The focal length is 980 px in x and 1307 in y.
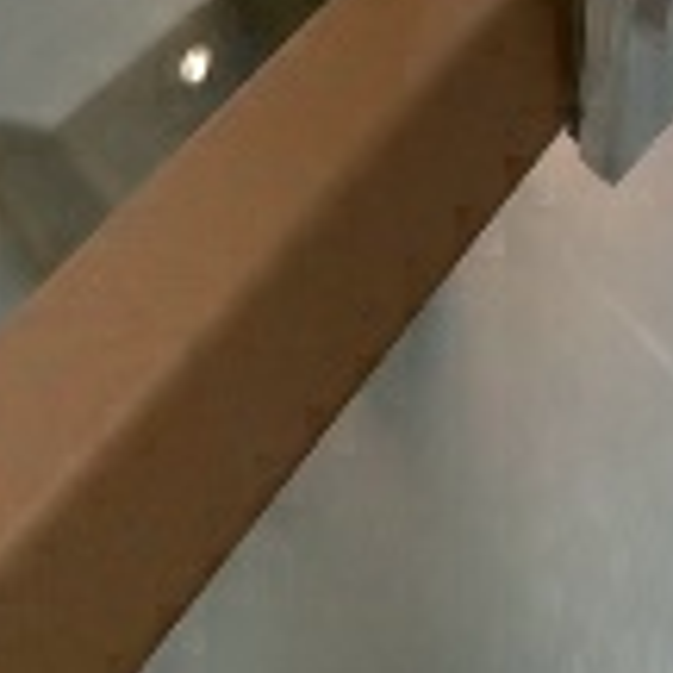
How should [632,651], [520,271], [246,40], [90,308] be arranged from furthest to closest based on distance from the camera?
[246,40], [520,271], [632,651], [90,308]

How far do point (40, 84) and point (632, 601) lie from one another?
0.800ft

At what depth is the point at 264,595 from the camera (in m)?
0.284

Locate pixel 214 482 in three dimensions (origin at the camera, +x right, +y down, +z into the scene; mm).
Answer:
(-14, 13, 119)

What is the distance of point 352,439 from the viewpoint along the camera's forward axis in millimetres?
299

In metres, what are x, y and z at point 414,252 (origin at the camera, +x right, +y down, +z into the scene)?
(0.011, -0.009, 0.132)

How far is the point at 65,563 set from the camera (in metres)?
0.107

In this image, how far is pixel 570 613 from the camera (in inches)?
10.71

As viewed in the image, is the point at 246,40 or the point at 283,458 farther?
the point at 246,40

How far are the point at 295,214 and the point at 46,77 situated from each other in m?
0.274

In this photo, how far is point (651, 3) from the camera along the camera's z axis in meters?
0.119

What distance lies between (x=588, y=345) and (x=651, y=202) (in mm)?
48

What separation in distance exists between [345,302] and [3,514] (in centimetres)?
4.3

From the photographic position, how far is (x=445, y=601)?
27.8cm

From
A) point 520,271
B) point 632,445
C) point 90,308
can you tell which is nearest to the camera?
point 90,308

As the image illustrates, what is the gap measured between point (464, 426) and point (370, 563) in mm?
42

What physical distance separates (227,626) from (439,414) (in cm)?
7.5

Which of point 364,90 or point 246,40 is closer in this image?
point 364,90

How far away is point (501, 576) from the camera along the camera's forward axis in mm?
278

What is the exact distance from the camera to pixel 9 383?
110 millimetres

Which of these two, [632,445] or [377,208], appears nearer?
[377,208]

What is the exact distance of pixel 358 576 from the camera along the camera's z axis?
0.283m

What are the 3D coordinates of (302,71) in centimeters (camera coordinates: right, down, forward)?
(-0.4, -2.5, 12.4)
